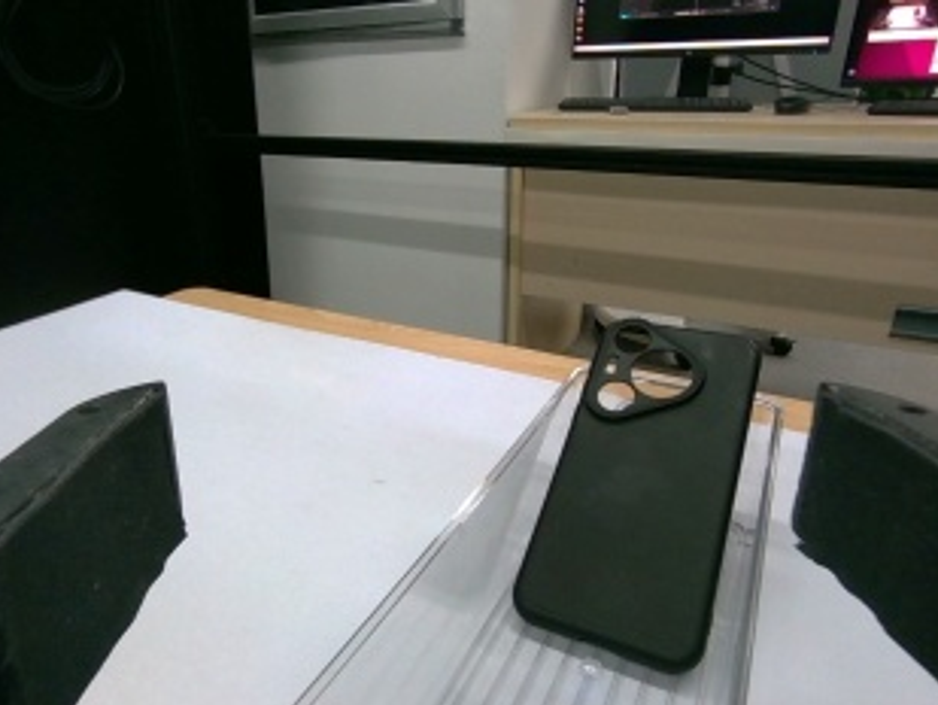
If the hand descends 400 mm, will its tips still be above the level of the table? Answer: nope
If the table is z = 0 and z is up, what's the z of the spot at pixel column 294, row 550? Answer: 0 mm
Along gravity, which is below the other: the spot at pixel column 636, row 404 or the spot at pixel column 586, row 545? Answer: the spot at pixel column 586, row 545
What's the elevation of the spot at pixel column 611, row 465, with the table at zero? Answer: 54 mm
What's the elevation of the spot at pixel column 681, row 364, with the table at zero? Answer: 86 mm
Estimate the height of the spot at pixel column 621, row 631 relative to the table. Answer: 17 mm
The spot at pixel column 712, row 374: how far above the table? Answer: 85 mm
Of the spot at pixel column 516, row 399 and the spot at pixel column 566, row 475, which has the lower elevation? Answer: the spot at pixel column 516, row 399
